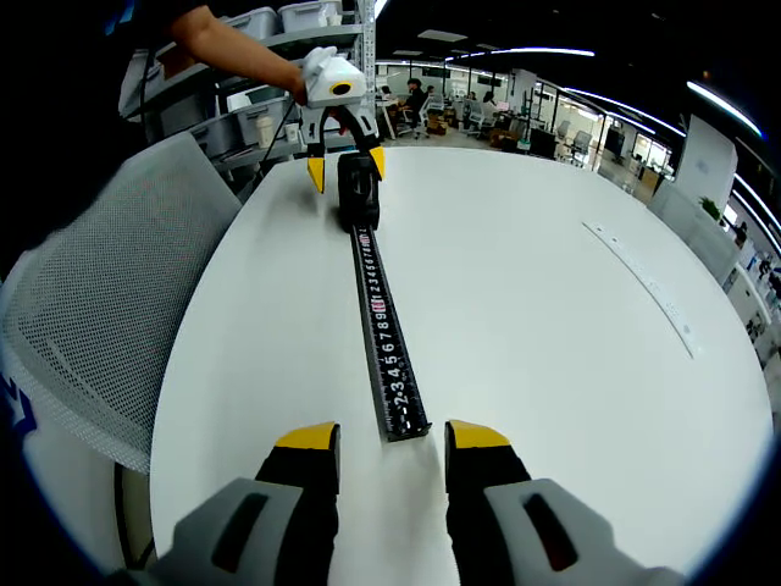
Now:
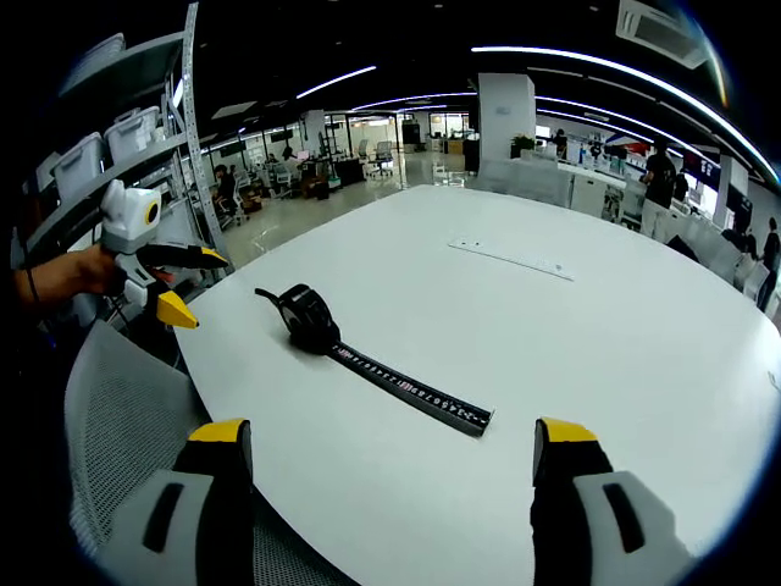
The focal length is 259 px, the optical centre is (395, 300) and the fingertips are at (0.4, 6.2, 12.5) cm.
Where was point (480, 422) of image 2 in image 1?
[407, 424]
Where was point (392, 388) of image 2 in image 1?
[364, 301]
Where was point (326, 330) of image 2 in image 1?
[361, 207]
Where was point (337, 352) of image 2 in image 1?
[358, 234]
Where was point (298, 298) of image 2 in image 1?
[355, 174]
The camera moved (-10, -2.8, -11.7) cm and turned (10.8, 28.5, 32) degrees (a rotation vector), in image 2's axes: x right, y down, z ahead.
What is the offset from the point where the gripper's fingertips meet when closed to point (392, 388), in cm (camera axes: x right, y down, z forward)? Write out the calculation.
Same point in image 1: (364, 301)
Lens distortion: small
Without the rotation = (364, 301) rotated by (-10.8, -28.5, -32) degrees = (239, 416)
Shift in x = 239 − 392 = -153 px
Pixels from centre = 239 − 395 = -156 px
Depth = (focal length × move right − pixels from centre × move ahead) ÷ shift = (259 × (-10) − (-156) × (-11.7)) ÷ (-153) = (-2590 − 1825.2) ÷ (-153) = -4415.2 ÷ (-153) = 28.9 cm
Right of the camera ≈ -0.4 cm
Down from the camera ≈ 10.2 cm
Offset = (right, down, depth) − fingertips = (-0.4, 10.2, 28.9) − (0.4, 6.2, 12.5) = (-0.8, 4.0, 16.4) cm
Between the fingers? no
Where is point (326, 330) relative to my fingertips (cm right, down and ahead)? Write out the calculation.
Same point in image 1: (361, 207)
Lens distortion: small
Without the rotation = (361, 207) rotated by (-10.8, -28.5, -32) degrees = (174, 320)
Shift in x = 174 − 326 = -152 px
Pixels from centre = 174 − 395 = -221 px
Depth = (focal length × move right − pixels from centre × move ahead) ÷ shift = (259 × (-10) − (-221) × (-11.7)) ÷ (-152) = (-2590 − 2585.7) ÷ (-152) = -5175.7 ÷ (-152) = 34.1 cm
Right of the camera ≈ -9.4 cm
Down from the camera ≈ 4.0 cm
Offset = (right, down, depth) − fingertips = (-9.4, 4.0, 34.1) − (0.4, 6.2, 12.5) = (-9.8, -2.2, 21.6) cm
Between the fingers? no
